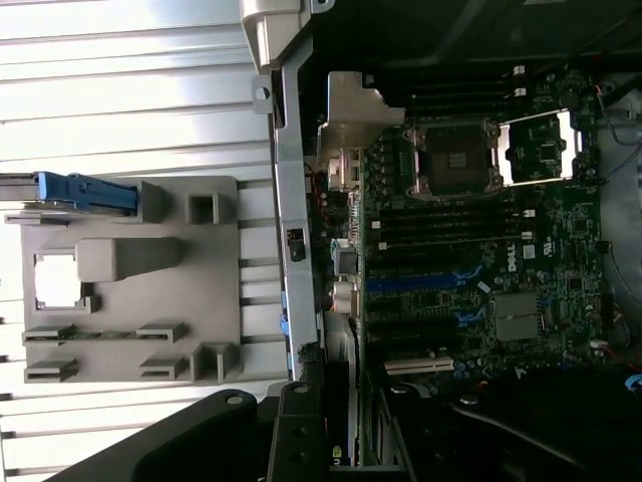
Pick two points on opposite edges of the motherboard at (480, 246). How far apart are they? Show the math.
Real span ~ 25.7 cm
Edge pixels: (467, 117), (494, 375)
Apparent span = sqrt((494 - 467)**2 + (375 - 117)**2) = 259 px
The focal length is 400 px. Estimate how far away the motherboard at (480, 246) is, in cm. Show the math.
Depth = focal length * real span / apparent span = 400 * 25.7 / 259 = 39.7 cm
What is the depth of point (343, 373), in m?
0.137
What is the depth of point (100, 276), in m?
0.258
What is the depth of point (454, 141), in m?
0.383
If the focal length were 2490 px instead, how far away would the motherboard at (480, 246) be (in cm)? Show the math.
Depth = focal length * real span / apparent span = 2490 * 25.7 / 259 = 247.1 cm
